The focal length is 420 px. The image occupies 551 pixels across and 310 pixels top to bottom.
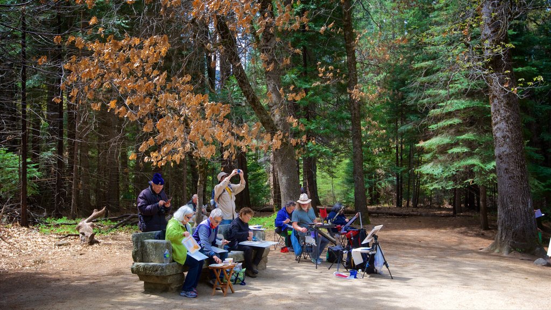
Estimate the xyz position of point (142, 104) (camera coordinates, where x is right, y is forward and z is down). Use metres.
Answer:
(-2.24, 7.02, -0.85)

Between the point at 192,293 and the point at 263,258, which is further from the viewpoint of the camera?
the point at 263,258

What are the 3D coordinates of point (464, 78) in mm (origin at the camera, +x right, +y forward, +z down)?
(6054, 13336, -2461)

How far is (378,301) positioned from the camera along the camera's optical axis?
5668 millimetres

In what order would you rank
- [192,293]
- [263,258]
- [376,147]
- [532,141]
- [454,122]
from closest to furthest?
1. [192,293]
2. [263,258]
3. [454,122]
4. [532,141]
5. [376,147]

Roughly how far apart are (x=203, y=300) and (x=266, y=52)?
6109 mm

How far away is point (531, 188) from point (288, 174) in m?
8.73

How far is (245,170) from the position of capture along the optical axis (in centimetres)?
2108

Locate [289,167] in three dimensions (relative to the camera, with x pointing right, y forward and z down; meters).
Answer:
(0.36, 10.51, 0.31)

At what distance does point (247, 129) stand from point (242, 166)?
13151mm

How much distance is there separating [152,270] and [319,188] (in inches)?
1118

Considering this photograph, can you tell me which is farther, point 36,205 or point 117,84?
point 36,205

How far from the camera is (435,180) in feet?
58.2

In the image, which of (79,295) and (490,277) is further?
(490,277)

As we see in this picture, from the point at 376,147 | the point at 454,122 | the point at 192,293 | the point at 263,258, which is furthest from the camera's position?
the point at 376,147

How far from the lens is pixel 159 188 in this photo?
662 centimetres

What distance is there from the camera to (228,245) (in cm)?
728

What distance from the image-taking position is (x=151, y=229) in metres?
6.63

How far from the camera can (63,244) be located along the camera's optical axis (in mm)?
10148

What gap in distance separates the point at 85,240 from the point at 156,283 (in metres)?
5.37

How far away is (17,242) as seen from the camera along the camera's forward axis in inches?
394

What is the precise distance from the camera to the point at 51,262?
8.61 meters

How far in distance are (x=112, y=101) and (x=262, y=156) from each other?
19.8 m
